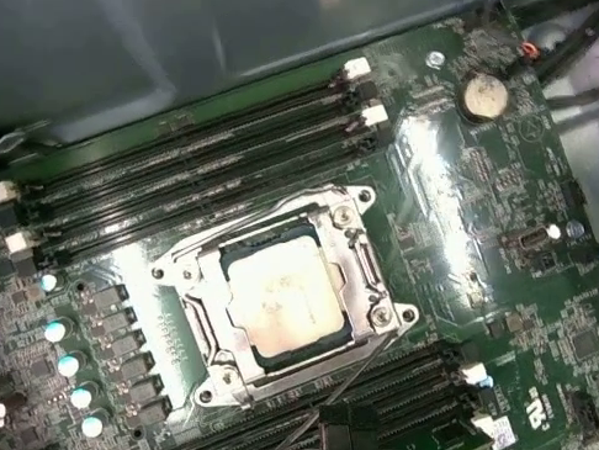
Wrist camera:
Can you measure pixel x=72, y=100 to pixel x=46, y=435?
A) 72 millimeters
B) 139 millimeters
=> B) 139 millimeters
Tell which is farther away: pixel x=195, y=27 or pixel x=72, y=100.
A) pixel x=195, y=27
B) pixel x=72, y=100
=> B) pixel x=72, y=100
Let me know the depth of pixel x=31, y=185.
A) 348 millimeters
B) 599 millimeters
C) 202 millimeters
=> C) 202 millimeters
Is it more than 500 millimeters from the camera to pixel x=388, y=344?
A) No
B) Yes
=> A) No
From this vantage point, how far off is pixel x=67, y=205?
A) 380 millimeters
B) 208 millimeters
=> B) 208 millimeters
